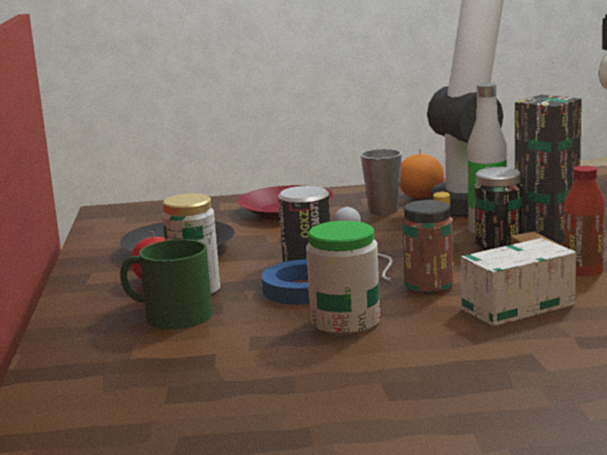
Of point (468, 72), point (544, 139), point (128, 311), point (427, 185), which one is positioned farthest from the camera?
point (427, 185)

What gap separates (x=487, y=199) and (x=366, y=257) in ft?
1.117

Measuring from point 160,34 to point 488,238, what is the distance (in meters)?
2.375

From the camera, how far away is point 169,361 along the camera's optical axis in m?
1.262

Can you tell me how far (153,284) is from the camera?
1.347m

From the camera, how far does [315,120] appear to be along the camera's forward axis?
13.107 feet

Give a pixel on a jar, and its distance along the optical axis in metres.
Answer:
(342, 278), 1.279 metres

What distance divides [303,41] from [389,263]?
8.107ft

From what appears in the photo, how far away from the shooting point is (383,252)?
1.599 meters

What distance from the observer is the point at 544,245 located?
1368 mm

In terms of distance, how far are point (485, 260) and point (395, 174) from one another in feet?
1.518

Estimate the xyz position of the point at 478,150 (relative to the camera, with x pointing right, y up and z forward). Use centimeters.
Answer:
(26.7, 11.8, 161.6)

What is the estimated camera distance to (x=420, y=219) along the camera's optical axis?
1.390 m

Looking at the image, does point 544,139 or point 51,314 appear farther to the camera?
point 544,139

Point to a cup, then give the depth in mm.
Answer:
(381,179), 1758 mm

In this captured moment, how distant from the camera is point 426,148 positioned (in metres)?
4.194

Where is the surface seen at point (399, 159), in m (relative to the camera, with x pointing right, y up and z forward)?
(0.160, 0.113, 1.762)

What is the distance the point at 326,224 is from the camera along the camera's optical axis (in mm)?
1333

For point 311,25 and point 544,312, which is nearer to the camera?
point 544,312
